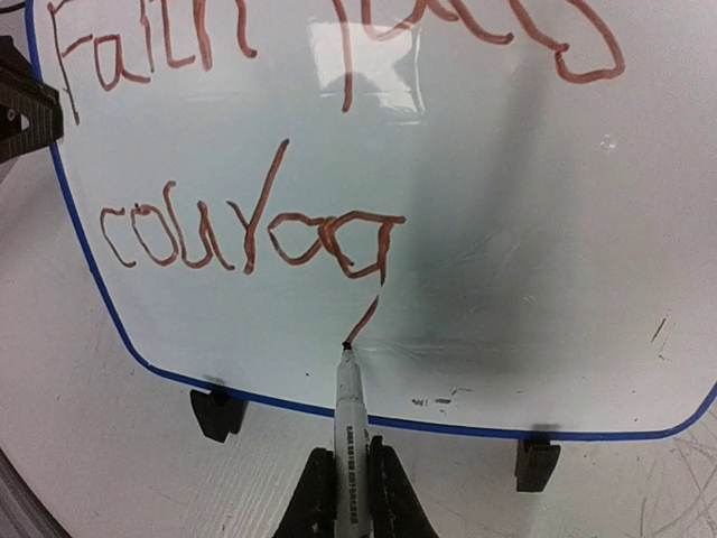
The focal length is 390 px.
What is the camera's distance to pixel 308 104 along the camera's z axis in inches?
3.86

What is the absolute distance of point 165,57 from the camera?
9.9 cm

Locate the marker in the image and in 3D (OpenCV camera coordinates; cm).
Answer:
(348, 415), at (0.0, 4.1, 10.4)

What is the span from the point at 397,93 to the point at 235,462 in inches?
7.66

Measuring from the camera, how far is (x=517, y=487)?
0.15 m

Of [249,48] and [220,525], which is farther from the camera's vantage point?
[220,525]

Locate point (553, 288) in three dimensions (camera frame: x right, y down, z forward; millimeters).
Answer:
(64, 6, 109)

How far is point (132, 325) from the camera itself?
17.5 centimetres

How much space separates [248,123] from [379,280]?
0.06 m

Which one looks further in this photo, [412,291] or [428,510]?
[428,510]

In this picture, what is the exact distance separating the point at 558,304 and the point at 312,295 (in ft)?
0.27

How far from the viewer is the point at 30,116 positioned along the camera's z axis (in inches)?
4.39

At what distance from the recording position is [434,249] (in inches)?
4.44

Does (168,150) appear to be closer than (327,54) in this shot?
No

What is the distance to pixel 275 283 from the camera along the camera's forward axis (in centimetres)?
13.5

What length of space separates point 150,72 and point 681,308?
0.19 meters

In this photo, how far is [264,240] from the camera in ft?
0.41

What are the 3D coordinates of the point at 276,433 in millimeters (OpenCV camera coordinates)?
(-40, 88, 193)
